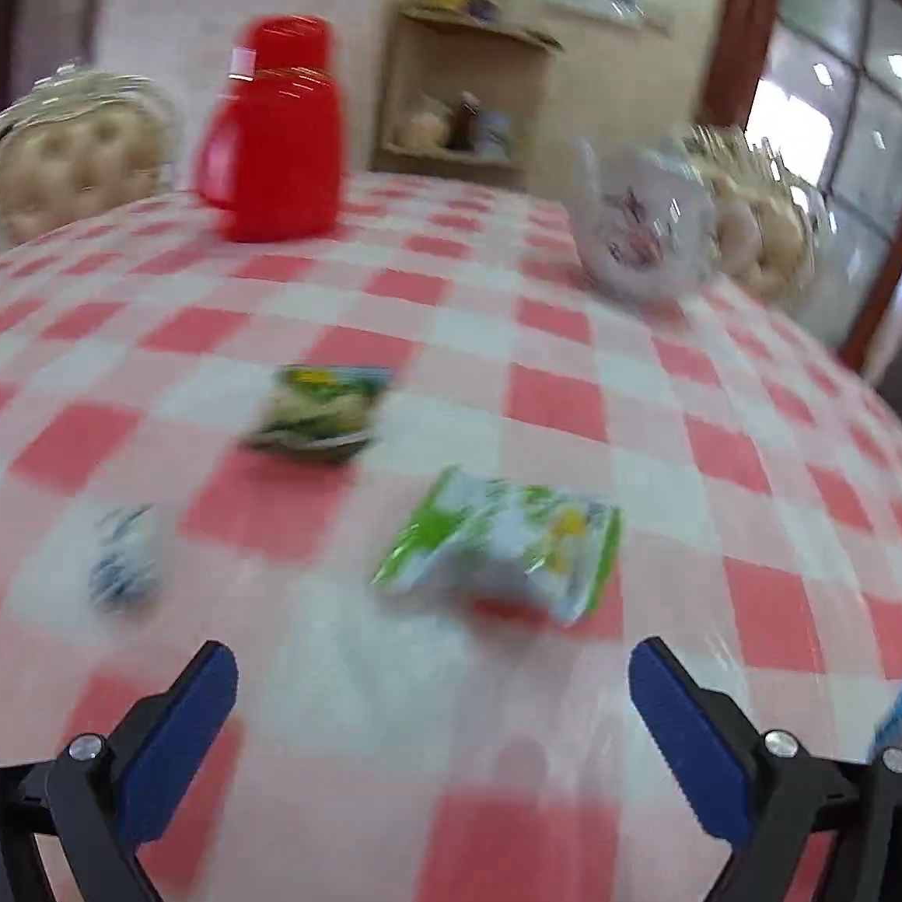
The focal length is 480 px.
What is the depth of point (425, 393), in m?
0.231
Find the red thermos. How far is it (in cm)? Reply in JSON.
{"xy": [274, 132], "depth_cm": 30.1}
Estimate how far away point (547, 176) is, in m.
1.028
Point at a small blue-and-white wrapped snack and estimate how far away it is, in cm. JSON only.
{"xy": [126, 556], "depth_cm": 14.2}
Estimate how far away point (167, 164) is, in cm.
78.2
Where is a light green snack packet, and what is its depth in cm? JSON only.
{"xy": [503, 544], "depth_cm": 13.7}
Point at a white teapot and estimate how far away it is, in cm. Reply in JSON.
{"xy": [639, 225], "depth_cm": 32.6}
